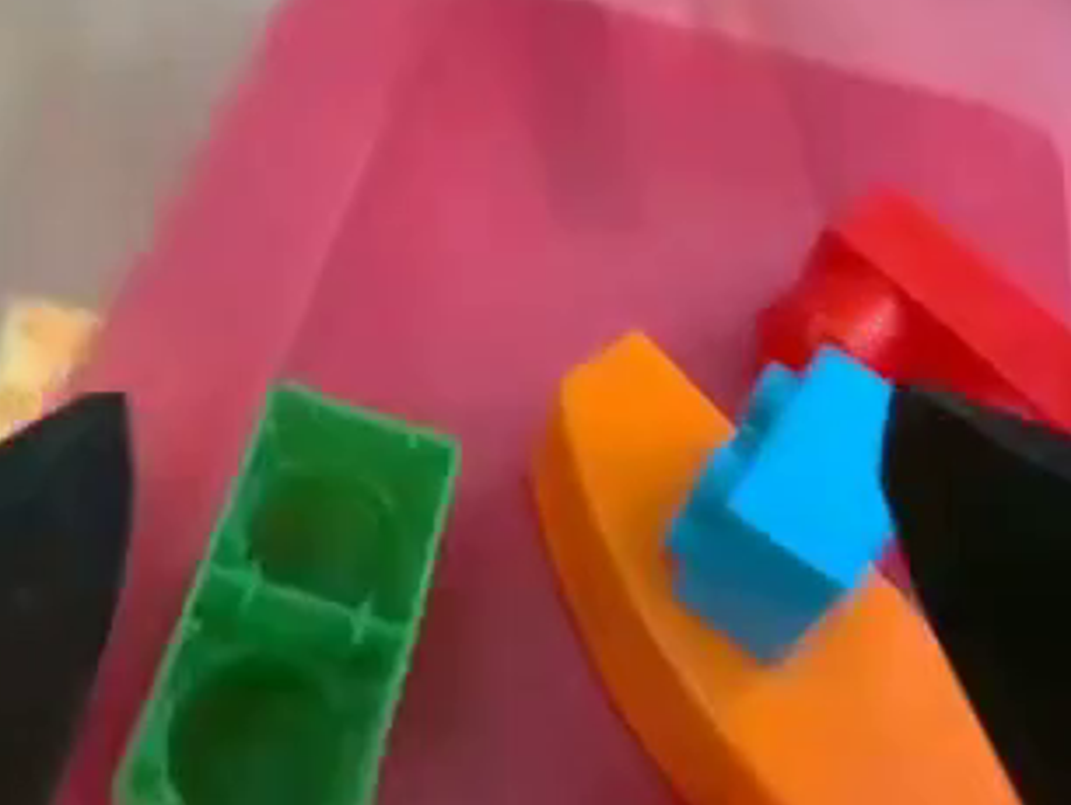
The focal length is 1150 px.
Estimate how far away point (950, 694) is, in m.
0.165
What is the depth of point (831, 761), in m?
0.158
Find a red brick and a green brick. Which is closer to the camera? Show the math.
Red brick: pixel (943, 320), depth ≈ 20.8 cm
Green brick: pixel (288, 645), depth ≈ 15.6 cm
Compare the depths: 15.6 < 20.8
Answer: green brick
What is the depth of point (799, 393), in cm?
15.8
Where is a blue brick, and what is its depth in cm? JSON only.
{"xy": [785, 477], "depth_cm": 15.0}
